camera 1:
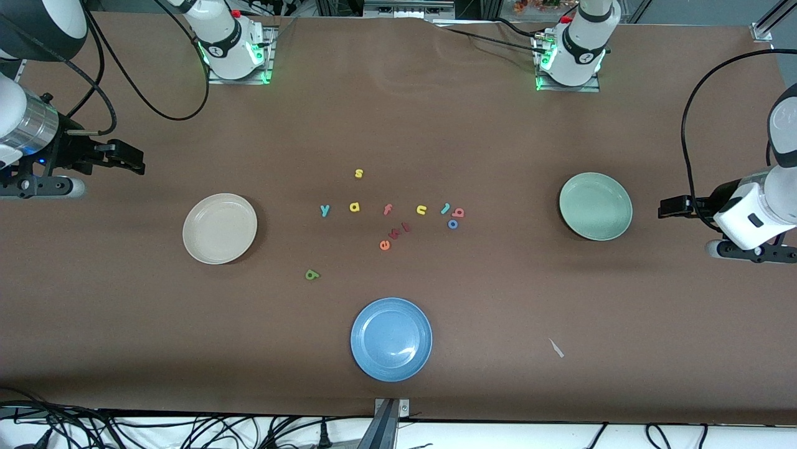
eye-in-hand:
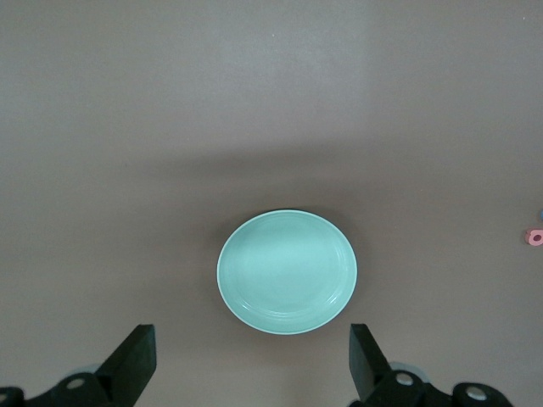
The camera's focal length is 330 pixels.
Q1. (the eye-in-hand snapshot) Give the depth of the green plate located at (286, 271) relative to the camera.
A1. 19.1 inches

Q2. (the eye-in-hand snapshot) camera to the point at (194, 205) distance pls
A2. 18.1 inches

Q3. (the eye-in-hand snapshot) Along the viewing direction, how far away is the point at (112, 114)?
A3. 16.6 inches

